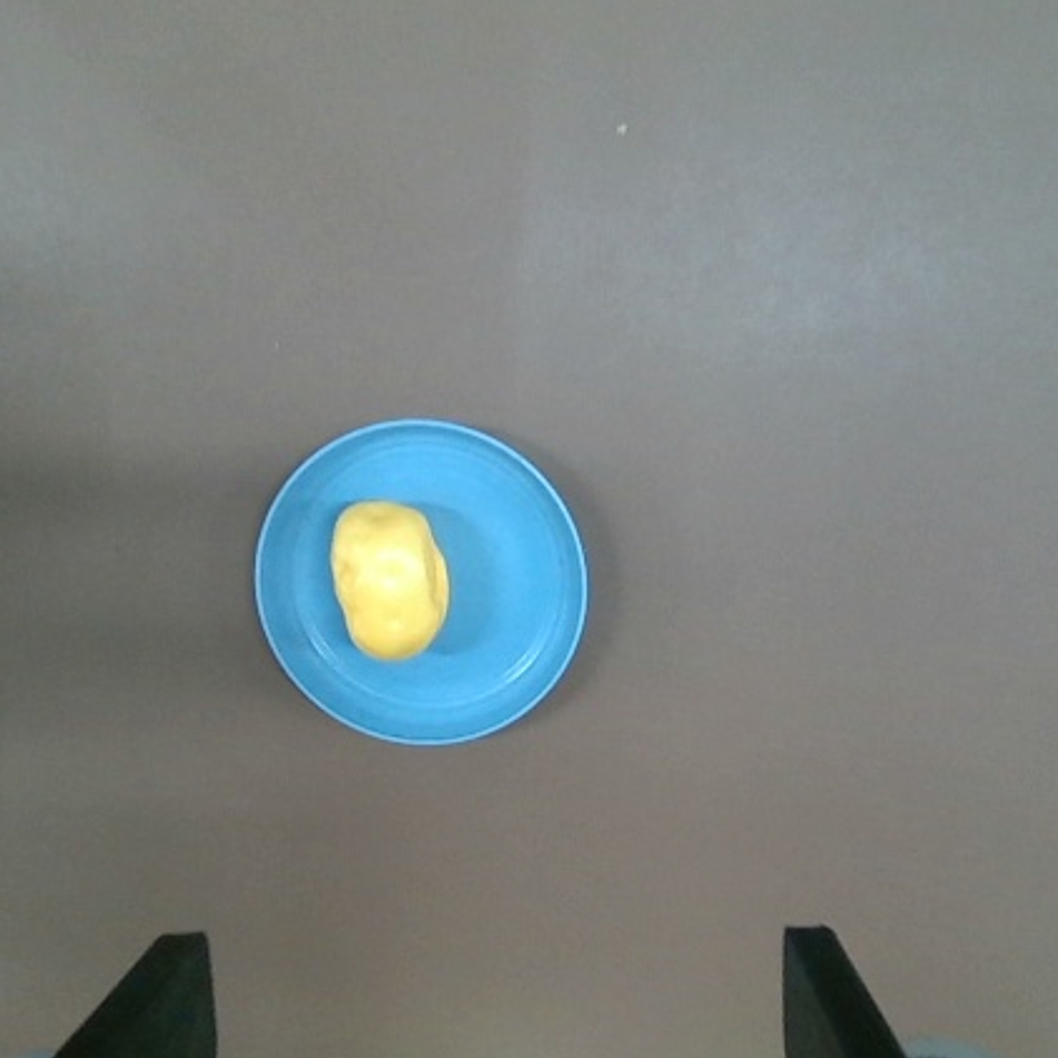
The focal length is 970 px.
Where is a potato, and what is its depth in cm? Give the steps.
Pixel: (387, 582)
Edge pixels: (375, 502), (406, 656)
Size in pixels = sqrt((406 - 375)**2 + (656 - 502)**2) = 157 px
Physical size ~ 9.0 cm
Depth = focal length * physical size / size in pixels = 970 * 9.0 / 157 = 55.6 cm
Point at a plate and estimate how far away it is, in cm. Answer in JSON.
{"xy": [520, 592], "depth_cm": 59.2}
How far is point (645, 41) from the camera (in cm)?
52.7
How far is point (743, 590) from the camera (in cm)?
59.7
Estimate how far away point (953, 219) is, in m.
0.542
